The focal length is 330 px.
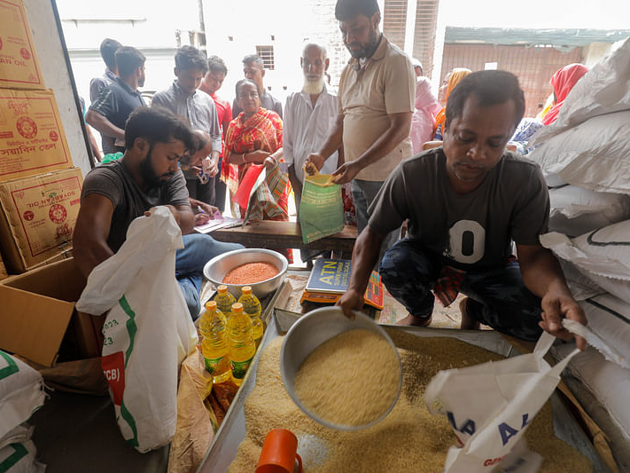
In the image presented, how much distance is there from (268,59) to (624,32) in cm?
672

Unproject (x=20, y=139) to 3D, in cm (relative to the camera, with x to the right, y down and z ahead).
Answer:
(-135, -45, 158)

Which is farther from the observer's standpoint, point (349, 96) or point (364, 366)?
point (349, 96)

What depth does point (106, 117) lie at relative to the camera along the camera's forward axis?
2.51 metres

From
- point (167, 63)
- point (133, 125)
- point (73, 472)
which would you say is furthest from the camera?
point (167, 63)

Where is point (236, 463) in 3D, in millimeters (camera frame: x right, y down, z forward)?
(-193, 560, 821)

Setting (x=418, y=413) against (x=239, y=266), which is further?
(x=239, y=266)

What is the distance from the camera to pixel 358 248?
123 cm

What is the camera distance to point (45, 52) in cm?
184

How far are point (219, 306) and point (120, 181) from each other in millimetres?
654

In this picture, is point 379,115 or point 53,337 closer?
point 53,337

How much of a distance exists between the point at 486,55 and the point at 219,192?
6.12 meters

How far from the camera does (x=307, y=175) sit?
1883 mm

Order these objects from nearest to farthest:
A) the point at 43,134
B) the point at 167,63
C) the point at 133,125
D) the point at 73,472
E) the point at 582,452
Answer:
1. the point at 582,452
2. the point at 73,472
3. the point at 133,125
4. the point at 43,134
5. the point at 167,63

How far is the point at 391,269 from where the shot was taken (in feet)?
4.26

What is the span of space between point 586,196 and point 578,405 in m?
0.62

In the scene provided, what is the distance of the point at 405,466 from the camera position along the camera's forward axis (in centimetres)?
80

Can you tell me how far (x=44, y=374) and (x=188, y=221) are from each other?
2.57 feet

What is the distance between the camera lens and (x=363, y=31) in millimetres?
1723

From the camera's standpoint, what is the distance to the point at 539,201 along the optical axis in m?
1.02

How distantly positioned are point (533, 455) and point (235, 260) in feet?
4.56

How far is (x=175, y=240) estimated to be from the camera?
1.01 m

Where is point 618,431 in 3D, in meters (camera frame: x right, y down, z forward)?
(0.77, 0.49, 0.80)
